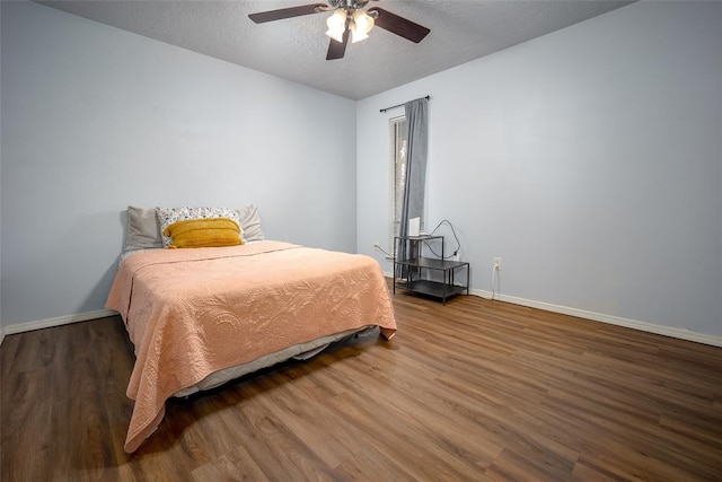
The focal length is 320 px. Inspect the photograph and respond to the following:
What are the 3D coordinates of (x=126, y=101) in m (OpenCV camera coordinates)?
(-2.09, -1.25, 2.84)

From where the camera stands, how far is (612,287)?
263 centimetres

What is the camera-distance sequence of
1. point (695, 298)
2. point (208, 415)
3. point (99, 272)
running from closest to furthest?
point (208, 415), point (695, 298), point (99, 272)

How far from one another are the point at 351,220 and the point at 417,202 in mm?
1213

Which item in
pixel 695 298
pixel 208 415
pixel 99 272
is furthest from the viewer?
pixel 99 272

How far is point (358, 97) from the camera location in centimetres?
453

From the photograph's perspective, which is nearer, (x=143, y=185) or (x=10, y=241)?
(x=10, y=241)

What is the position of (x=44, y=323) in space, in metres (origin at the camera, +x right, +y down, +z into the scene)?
(-2.56, 0.67, 2.57)

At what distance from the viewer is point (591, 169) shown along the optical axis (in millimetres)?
2680

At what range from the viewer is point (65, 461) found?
1233 mm

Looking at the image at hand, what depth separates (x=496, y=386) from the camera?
1762mm

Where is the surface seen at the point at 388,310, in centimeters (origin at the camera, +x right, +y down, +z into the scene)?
(20, 52, 235)

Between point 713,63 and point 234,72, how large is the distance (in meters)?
4.03

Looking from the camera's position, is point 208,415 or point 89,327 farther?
point 89,327

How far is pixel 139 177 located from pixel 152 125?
0.51m

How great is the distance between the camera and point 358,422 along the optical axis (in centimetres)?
148

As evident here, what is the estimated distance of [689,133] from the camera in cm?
225

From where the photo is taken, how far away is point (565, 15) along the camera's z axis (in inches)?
101

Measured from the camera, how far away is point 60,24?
252 cm

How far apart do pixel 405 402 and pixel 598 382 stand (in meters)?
1.13

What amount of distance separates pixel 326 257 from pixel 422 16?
2080 millimetres

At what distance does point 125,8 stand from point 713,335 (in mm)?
4958

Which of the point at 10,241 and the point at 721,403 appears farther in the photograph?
the point at 10,241
